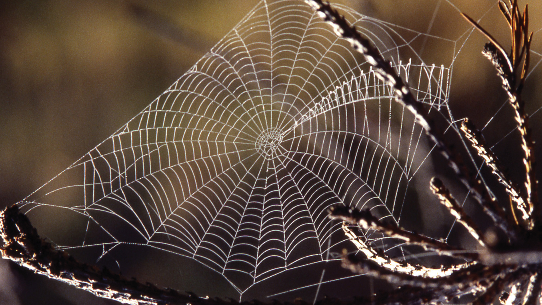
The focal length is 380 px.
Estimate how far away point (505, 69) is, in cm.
16.4
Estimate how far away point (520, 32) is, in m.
0.159
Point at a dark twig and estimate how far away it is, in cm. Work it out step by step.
Pixel: (393, 230)
Edges: (329, 209), (476, 258)
Apparent size = √((476 - 329)² + (258 - 209)²) = 155 px
Physical size ≈ 6.0 cm
Depth = focal length × physical size / apparent size = 380 × 6.0 / 155 = 14.7 cm
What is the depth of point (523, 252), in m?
0.146
